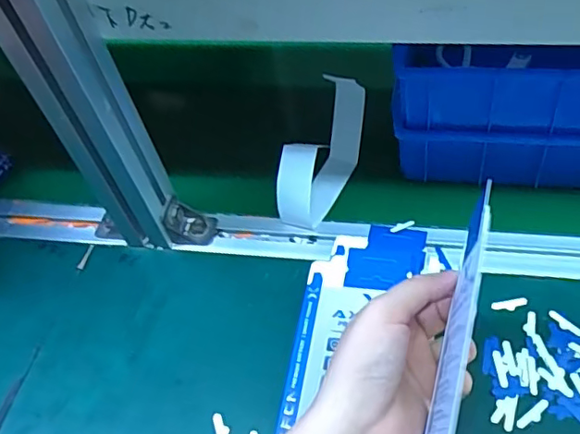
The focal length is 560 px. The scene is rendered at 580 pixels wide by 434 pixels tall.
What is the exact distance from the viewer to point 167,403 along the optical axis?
409 mm

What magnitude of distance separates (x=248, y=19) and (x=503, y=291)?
0.27m

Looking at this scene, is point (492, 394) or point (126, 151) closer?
point (492, 394)

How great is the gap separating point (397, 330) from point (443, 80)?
202mm

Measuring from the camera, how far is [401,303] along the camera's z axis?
0.31m

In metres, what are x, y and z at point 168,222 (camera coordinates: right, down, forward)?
(-0.098, 0.004, 0.478)

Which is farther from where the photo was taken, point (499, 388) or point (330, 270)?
point (330, 270)

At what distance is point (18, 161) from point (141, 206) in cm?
20.4

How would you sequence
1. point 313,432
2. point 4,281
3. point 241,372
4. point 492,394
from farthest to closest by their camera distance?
point 4,281, point 241,372, point 492,394, point 313,432

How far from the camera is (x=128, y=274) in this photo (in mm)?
483

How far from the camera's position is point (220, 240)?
1.620 feet

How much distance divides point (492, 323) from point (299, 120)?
499 mm

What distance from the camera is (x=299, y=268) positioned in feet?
1.51

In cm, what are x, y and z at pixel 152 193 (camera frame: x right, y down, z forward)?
(-10.7, -1.9, 45.8)

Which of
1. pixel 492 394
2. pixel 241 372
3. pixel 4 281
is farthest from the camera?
pixel 4 281

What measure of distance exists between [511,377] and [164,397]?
24.2cm

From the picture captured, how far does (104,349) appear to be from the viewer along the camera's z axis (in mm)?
441

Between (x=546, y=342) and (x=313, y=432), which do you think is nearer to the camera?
(x=313, y=432)

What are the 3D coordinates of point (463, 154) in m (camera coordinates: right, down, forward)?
(0.145, -0.052, 0.457)

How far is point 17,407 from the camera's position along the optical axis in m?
0.42

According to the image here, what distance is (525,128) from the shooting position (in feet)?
1.39

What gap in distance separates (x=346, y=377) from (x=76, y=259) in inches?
11.74

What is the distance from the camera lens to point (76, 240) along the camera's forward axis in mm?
510
